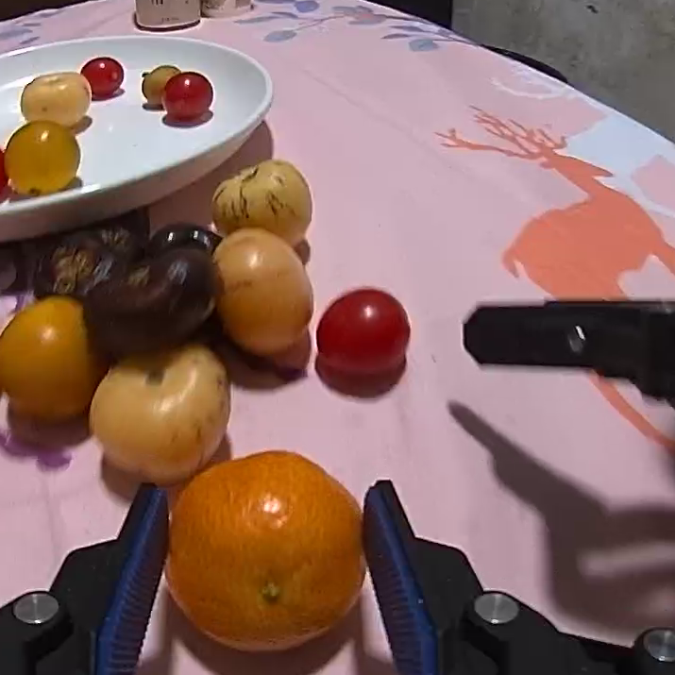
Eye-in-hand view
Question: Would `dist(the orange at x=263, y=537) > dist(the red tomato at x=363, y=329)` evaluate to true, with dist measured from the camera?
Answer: No

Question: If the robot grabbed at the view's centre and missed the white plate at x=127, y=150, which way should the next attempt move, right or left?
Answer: Left

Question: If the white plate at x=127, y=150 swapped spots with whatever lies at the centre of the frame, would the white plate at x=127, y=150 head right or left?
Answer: Right

